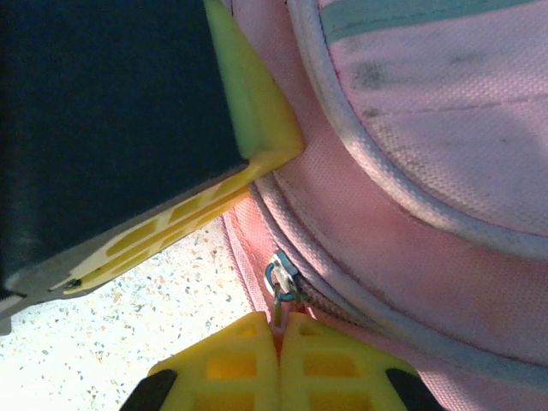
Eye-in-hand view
From the viewpoint of this photo, the surface at (x=106, y=354) is 189 mm away.
Going straight from the surface at (x=106, y=354) to the surface at (x=209, y=30) covers 192 mm.
Between the surface at (x=209, y=30) and the surface at (x=75, y=309), the nearer to the camera turns out to be the surface at (x=209, y=30).
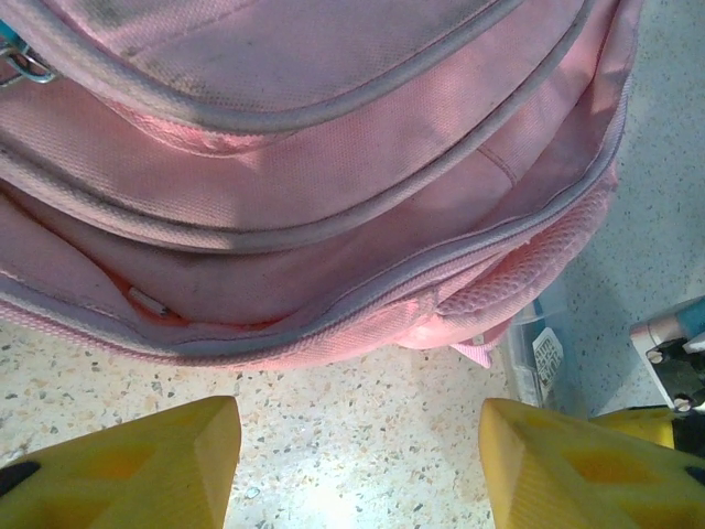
From the viewpoint of this photo, the surface at (x=443, y=320) is 142 mm away.
Going straight from the surface at (x=624, y=413) to the surface at (x=121, y=366) covers 266 mm.
Between the surface at (x=273, y=131) and the surface at (x=606, y=406), the nearer to the camera turns out to be the surface at (x=273, y=131).
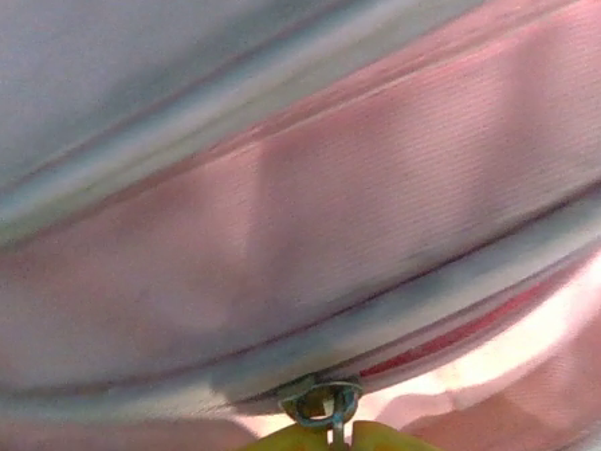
From the viewpoint of this photo, the surface at (x=581, y=112) is 85 mm away.
Going straight from the surface at (x=213, y=226) to the surface at (x=275, y=197) covers 12 mm.
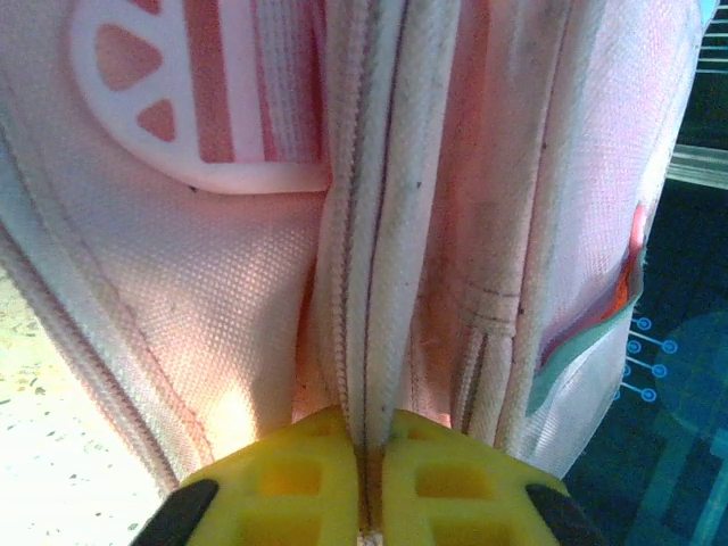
From the viewpoint of this photo, the surface at (x=183, y=66) is 66 mm away.
Going straight from the surface at (x=183, y=66) to the surface at (x=488, y=174) covers 53 mm.
